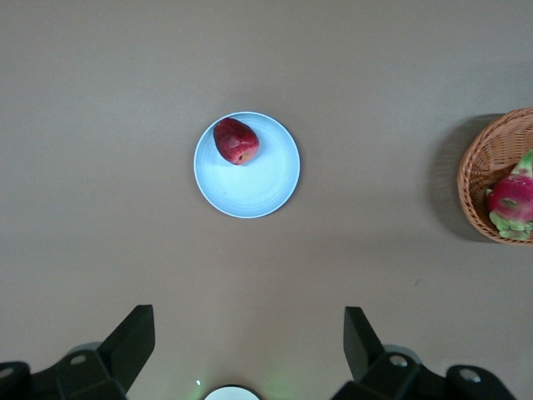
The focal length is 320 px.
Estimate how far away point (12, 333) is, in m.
0.69
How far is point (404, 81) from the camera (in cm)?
59.8
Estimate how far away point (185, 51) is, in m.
0.59
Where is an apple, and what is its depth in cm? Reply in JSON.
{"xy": [236, 142], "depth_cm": 53.8}
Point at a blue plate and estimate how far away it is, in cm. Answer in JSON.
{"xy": [254, 184], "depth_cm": 62.5}
